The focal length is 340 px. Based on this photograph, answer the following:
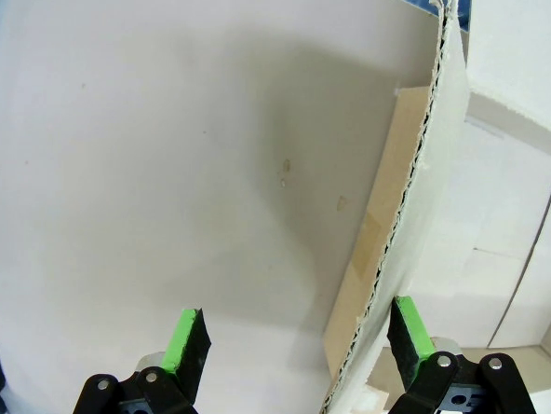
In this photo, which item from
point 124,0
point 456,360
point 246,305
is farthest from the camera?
point 246,305

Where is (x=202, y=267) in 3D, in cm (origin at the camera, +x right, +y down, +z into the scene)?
(-6.6, 5.4, 29.8)

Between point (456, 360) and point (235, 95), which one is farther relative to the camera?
point (235, 95)

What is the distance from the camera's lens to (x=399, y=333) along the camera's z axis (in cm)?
12.8

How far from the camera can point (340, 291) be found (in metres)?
0.312

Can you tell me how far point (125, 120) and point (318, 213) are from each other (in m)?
0.184

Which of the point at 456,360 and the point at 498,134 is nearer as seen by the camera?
the point at 456,360

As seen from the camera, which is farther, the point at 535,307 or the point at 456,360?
the point at 535,307

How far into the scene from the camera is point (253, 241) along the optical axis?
0.961 feet

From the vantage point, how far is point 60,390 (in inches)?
13.42

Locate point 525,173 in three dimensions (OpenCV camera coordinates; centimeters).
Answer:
(26.6, -3.6, 28.8)

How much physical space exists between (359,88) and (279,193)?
11.1 centimetres

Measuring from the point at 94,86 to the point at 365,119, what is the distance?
0.764ft

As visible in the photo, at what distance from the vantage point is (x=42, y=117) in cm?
25.1

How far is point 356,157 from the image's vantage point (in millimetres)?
277

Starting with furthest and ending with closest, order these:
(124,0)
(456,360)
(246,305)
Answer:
(246,305)
(124,0)
(456,360)

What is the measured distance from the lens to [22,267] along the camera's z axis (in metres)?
0.289

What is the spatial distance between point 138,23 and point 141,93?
0.202ft

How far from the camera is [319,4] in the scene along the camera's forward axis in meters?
0.240

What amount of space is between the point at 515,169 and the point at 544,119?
0.125m

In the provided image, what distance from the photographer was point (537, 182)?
0.292 meters

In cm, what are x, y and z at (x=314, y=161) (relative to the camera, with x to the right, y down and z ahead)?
(3.2, -3.7, 27.6)

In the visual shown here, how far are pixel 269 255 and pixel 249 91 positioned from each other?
14.1cm
